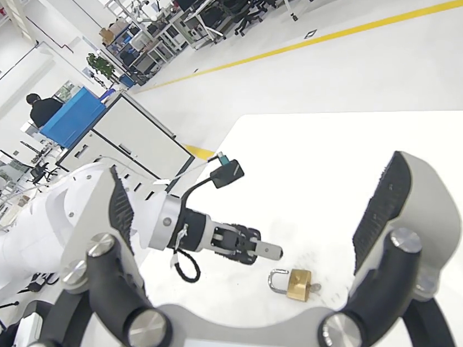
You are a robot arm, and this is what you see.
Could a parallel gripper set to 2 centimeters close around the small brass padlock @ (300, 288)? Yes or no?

no

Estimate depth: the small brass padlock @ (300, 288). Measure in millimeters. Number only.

404

